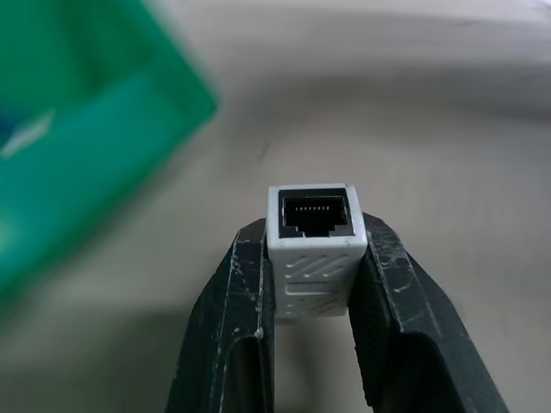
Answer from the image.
Can you measure the point at (289,244) to the white coupler at (312,237)? Tell me briefly.
=> Around 0.5 centimeters.
How far back from the lens is the white coupler at (312,237)? Tell me briefly.
=> 7.3 centimeters from the camera.
Need depth of the point at (412,292) from the camera. Tell me briefly.
=> Estimated at 6.2 centimeters.
